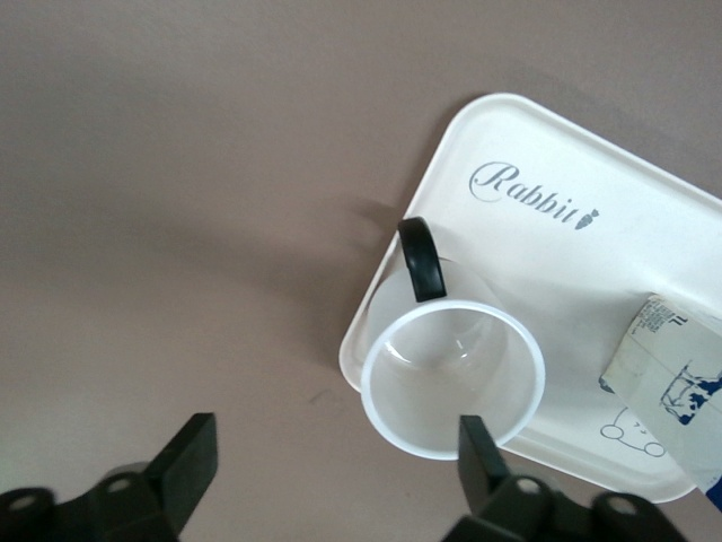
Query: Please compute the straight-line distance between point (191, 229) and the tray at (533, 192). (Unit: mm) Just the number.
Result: 223
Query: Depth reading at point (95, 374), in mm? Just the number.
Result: 324
